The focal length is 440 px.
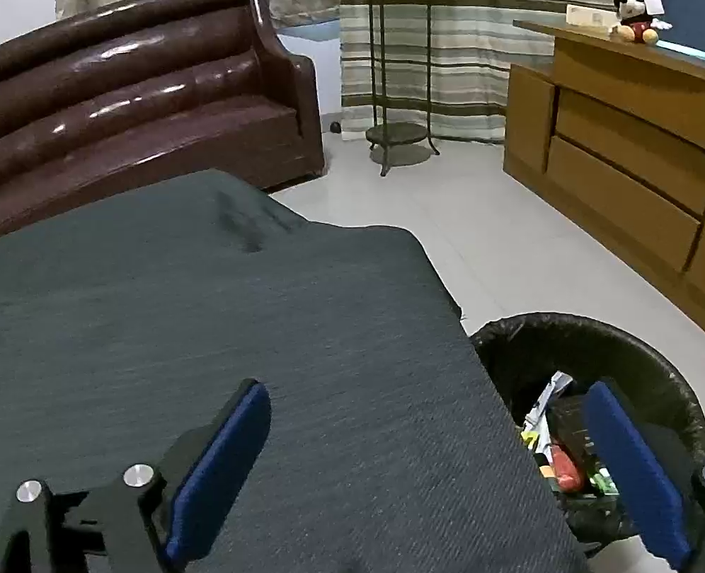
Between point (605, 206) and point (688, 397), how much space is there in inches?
42.22

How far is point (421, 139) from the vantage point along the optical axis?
6.151ft

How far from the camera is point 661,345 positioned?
898mm

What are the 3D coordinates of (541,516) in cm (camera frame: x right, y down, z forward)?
(7.9, 10.3, 16.0)

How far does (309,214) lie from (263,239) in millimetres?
1192

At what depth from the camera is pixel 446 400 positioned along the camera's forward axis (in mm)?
219

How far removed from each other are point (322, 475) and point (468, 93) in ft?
6.72

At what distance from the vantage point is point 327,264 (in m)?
0.33

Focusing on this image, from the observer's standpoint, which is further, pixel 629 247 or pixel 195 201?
pixel 629 247

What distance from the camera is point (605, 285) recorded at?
111.0cm

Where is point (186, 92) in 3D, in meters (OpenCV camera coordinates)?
(-0.790, -0.859, 1.755)

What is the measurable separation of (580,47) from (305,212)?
111.6cm

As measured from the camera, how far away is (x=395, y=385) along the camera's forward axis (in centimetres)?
23.2

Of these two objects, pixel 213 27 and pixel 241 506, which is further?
pixel 213 27

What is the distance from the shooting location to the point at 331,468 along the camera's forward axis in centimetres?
19.7

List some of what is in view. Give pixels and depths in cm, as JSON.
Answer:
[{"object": "plush toy", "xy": [635, 17], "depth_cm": 94.0}, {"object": "dark grey cloth", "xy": [182, 349], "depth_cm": 27.1}, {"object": "long wooden sideboard", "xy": [664, 180], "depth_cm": 91.2}, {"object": "plant stand", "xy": [398, 133], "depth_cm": 187.3}, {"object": "brown leather sofa", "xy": [112, 95], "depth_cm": 166.2}, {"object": "bin", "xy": [572, 335], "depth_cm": 39.7}]

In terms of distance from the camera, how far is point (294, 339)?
0.27 meters

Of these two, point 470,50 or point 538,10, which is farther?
point 470,50
